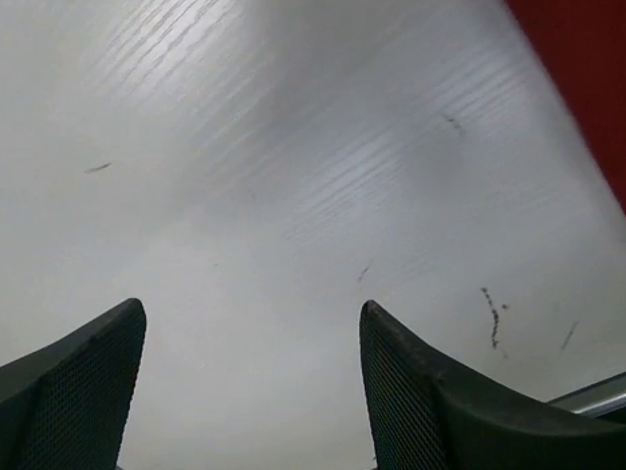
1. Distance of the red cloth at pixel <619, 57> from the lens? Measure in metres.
0.188 metres
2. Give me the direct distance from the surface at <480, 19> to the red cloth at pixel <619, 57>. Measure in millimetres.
49 millimetres
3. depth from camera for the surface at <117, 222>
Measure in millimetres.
234 millimetres
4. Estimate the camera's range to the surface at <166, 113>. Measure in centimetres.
20.5 centimetres
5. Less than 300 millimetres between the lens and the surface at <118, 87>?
Yes
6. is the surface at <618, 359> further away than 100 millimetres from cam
Yes
